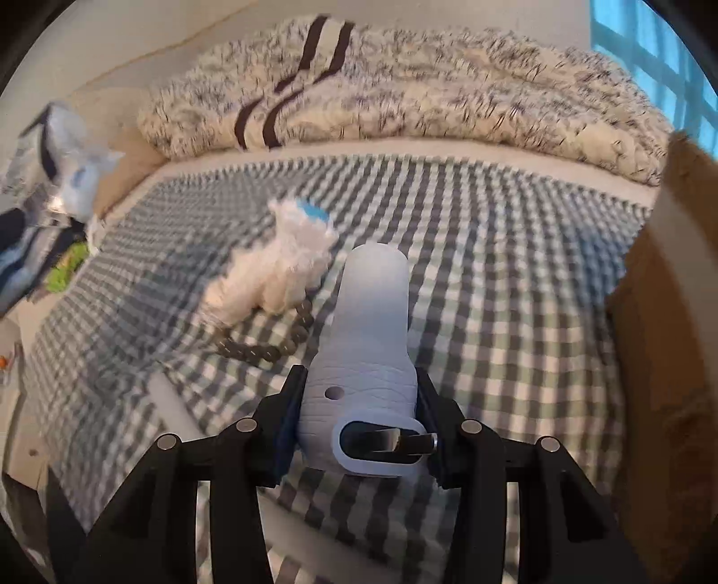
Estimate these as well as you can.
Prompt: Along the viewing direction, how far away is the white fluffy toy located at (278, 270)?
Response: I'd say 171 millimetres.

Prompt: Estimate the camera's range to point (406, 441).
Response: The camera is 72 millimetres from point (406, 441).

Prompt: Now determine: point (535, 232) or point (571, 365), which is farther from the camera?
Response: Point (535, 232), I'd say.

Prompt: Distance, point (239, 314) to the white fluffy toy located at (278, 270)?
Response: About 44 millimetres.

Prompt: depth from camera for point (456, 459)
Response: Somewhere near 65 millimetres.

